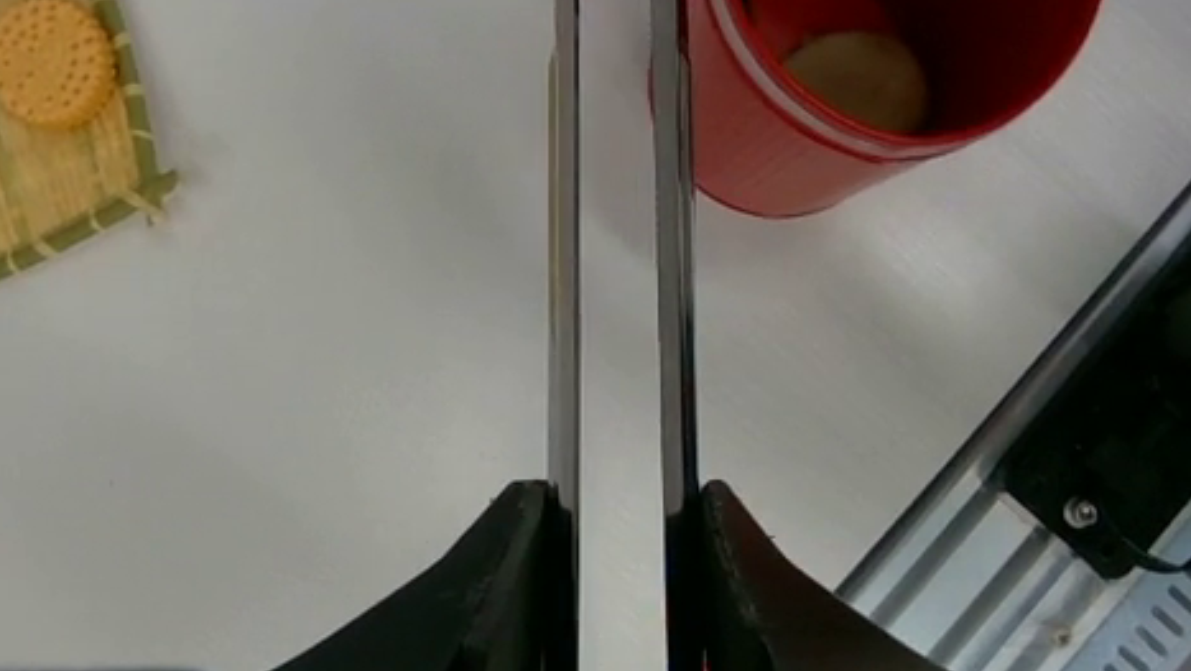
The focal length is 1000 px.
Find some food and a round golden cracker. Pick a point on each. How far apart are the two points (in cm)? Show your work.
Food: at (863, 75), depth: about 36.5 cm
Round golden cracker: at (52, 67), depth: about 36.5 cm
Difference across the image: about 29.9 cm
Depth difference = 36.5 - 36.5 = 0.0 cm
Straight-line distance = sqrt(difference across the image^2 + depth difference^2) = sqrt(29.9^2 + 0.0^2) = 29.9 cm
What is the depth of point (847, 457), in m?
0.412
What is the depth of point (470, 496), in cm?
40.1
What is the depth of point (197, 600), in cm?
39.5
